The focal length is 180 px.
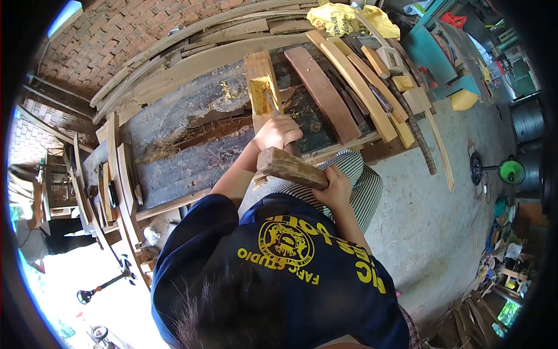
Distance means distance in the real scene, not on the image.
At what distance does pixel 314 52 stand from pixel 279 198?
0.518 metres

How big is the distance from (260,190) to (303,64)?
0.868 metres

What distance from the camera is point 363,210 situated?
2.009ft

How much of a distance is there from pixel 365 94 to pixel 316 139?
0.223 m

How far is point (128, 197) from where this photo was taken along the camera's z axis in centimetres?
47.7

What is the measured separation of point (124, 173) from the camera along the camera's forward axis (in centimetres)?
48.4

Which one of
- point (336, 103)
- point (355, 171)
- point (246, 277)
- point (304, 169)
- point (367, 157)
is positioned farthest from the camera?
point (367, 157)

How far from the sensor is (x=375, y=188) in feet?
2.167

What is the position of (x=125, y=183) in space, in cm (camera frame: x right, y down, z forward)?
(-58.5, 3.2, 48.2)

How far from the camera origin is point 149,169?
1.699 ft

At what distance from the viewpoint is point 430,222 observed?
1218 millimetres

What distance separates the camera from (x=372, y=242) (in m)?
1.197

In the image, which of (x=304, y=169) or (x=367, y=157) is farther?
(x=367, y=157)

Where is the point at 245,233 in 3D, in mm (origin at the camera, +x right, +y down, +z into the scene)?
(-50, 84, 242)

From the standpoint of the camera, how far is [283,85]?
53.1cm

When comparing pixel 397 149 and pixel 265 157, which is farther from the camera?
pixel 397 149

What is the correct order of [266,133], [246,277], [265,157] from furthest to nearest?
[266,133] → [265,157] → [246,277]

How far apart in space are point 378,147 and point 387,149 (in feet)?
0.215

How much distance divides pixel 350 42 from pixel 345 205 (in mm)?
608

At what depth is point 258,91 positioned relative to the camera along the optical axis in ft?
1.614

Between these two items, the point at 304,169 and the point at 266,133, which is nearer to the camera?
the point at 304,169

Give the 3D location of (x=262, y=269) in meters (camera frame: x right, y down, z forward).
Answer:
(-0.021, 0.108, 0.184)

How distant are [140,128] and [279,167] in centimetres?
61.3
